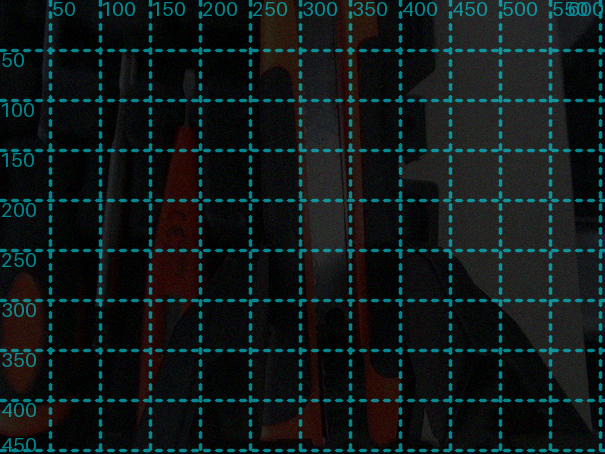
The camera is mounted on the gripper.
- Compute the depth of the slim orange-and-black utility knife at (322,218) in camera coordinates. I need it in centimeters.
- 10.9 cm from the camera.
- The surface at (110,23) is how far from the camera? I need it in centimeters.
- 11.0 cm.
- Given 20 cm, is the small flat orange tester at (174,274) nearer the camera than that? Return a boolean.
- true
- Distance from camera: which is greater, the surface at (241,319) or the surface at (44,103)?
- My answer is the surface at (44,103).
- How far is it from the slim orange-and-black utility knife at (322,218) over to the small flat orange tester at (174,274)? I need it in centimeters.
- Around 4.5 cm, point to point.
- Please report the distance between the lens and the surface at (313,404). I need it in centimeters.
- Depth: 9.8 cm.
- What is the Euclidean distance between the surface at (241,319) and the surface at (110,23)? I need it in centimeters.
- The distance is about 10.0 cm.
